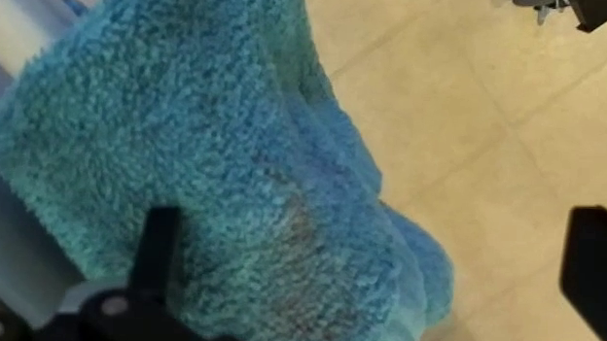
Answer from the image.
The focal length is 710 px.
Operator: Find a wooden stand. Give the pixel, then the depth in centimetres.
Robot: not found
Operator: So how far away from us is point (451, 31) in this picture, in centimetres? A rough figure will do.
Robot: 95
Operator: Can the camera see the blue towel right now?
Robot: yes
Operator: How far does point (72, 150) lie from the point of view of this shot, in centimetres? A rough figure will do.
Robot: 15
